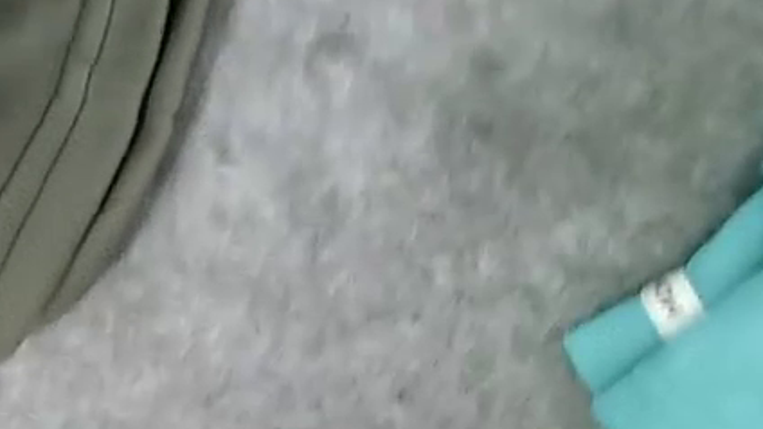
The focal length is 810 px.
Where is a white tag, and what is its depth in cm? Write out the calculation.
Position in the image: (672, 301)
Opposite edges: (659, 280), (685, 327)
Size in pixels = √((685 - 659)² + (327 - 280)²) = 54 px
Physical size ≈ 1.2 cm
Depth = focal length × physical size / size in pixels = 810 × 1.2 / 54 = 18.0 cm
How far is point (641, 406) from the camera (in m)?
0.173
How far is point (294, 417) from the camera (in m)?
0.201
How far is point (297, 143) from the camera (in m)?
0.170
